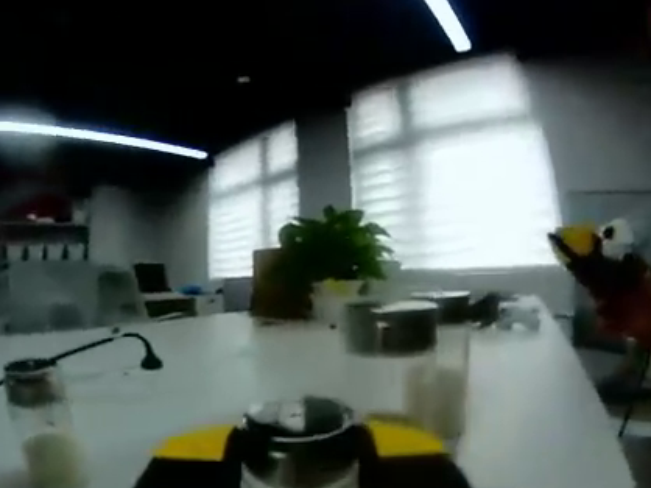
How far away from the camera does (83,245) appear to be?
3909 millimetres

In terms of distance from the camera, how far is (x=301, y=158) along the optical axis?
11.255 feet

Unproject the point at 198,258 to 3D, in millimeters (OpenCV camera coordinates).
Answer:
(-1862, 179, 4533)

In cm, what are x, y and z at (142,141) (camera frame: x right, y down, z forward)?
(-215.7, -130.8, 334.5)

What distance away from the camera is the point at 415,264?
2572 mm

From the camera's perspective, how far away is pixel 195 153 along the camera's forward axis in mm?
3993

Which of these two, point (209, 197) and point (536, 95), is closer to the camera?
point (536, 95)

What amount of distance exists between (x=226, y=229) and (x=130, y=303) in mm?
2525

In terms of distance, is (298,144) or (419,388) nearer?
(419,388)

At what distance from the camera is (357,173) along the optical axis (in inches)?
117.50

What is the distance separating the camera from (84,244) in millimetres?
3935

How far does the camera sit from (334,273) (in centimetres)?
104.2

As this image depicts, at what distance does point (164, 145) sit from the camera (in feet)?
11.790

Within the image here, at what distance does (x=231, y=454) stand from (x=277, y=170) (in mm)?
3726

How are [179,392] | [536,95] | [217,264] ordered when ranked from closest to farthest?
1. [179,392]
2. [536,95]
3. [217,264]

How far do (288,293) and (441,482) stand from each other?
106.6 cm

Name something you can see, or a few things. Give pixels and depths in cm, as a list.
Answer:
- small bottle [44, 429]: 11.9 cm
- white table [170, 379]: 40.1 cm
- potted plant [332, 251]: 103.6 cm

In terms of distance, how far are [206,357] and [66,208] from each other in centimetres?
500.2
